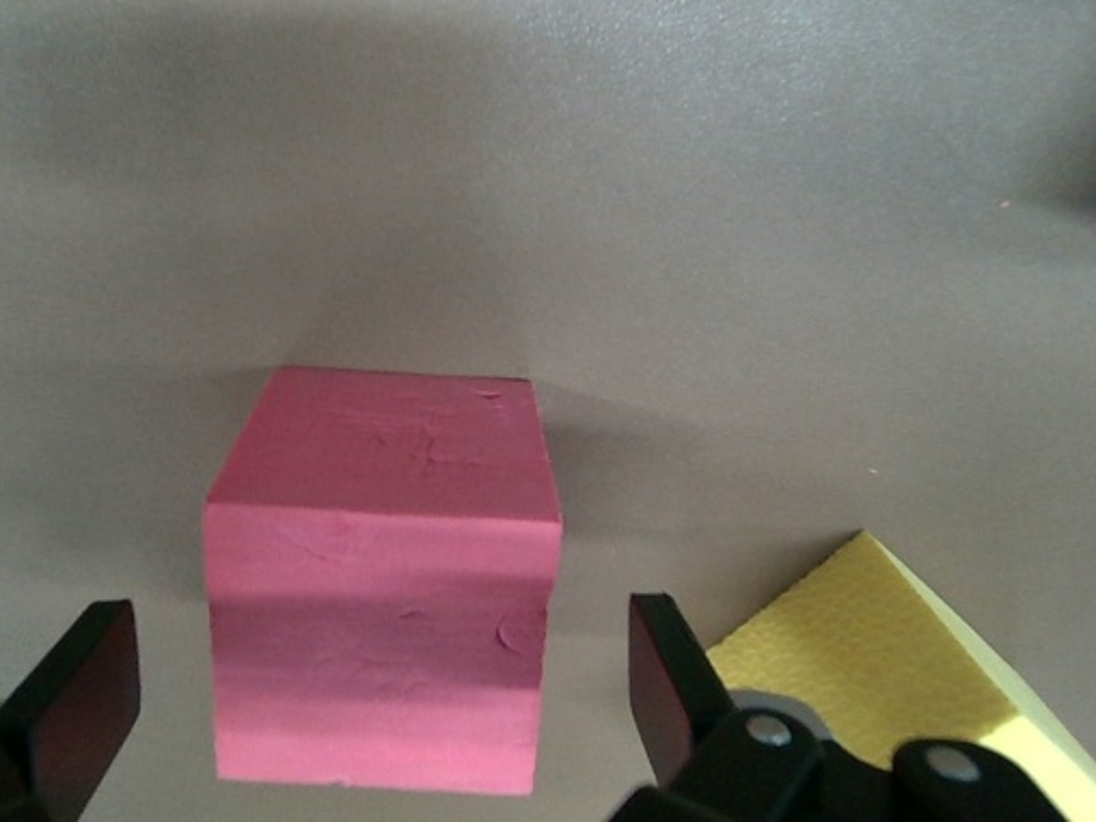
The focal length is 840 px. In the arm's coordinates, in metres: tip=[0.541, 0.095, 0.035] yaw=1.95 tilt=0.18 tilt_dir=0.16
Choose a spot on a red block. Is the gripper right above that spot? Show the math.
Red block: at (387, 603)
Where the gripper would land: (384, 611)
Error right in the picture ≈ 0.003 m
Error up in the picture ≈ 0.015 m
Picture right, in the arm's axes = (cos(yaw), sin(yaw)) = (cos(1.95), sin(1.95)) = (-0.370, 0.929)
Picture up, in the arm's axes = (-sin(yaw), cos(yaw)) = (-0.929, -0.370)
Move = error right × picture right + error up × picture up = 0.003 × (-0.370, 0.929) + 0.015 × (-0.929, -0.370) = (-0.015, -0.003) m
Target = tip + move = (0.541, 0.095) + (-0.015, -0.003) = (0.526, 0.092) m
Length of the move = √((-0.015)² + (-0.003)²) = 0.015 m
Lined up (within 0.02 m)? 0.015 < 0.02, so yes
